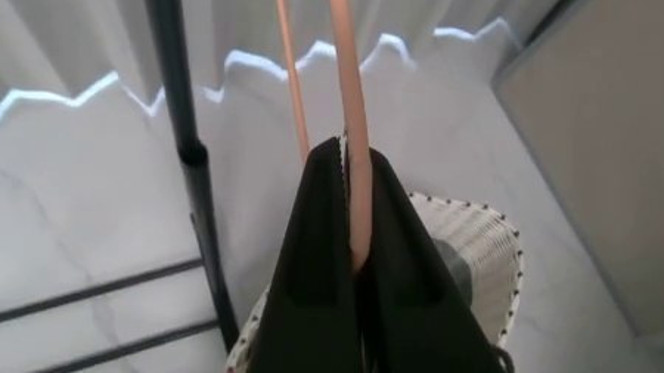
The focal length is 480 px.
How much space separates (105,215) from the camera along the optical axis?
1096 mm

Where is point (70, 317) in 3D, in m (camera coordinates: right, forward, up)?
(-0.568, 1.001, -0.284)

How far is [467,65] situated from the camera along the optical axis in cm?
149.0

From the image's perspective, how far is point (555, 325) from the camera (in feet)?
4.048

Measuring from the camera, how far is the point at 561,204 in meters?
1.371

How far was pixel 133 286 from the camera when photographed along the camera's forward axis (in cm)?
105.1

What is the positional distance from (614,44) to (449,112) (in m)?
0.441

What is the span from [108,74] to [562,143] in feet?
3.982

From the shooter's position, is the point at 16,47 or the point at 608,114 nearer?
the point at 16,47

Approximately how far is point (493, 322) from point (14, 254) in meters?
0.998

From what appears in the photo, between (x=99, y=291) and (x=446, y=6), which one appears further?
(x=446, y=6)

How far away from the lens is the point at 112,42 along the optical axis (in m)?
1.024

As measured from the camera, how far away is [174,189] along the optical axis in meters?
1.153

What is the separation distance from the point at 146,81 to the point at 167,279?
18.84 inches

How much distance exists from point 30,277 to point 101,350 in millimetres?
229

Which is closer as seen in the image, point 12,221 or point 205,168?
point 205,168

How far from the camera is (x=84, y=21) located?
96.2 cm

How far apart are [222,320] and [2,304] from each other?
47.2cm

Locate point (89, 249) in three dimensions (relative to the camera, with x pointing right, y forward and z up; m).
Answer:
(-0.559, 1.061, -0.145)

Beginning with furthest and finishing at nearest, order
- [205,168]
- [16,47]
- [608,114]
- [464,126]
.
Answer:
[464,126] > [608,114] > [16,47] > [205,168]

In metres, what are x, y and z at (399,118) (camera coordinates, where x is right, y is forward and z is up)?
(0.187, 1.371, 0.196)

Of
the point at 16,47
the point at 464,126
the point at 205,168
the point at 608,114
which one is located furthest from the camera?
the point at 464,126

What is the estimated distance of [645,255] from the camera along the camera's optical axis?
119.4 centimetres
